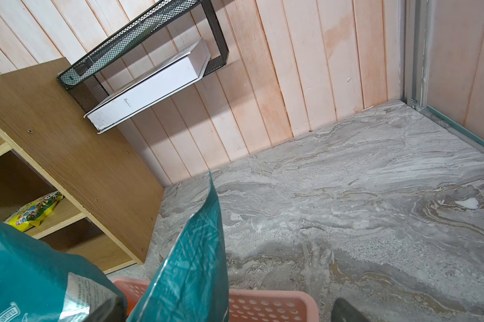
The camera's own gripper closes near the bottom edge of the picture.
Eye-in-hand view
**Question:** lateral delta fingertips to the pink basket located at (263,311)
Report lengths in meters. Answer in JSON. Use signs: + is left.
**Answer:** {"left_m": -0.043}

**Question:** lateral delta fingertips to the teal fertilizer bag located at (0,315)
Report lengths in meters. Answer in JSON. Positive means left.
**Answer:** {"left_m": 0.198}

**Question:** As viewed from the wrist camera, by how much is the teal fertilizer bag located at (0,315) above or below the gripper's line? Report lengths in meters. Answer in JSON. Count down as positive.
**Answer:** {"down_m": 0.093}

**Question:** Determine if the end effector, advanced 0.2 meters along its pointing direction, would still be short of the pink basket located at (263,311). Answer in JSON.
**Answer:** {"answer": false}

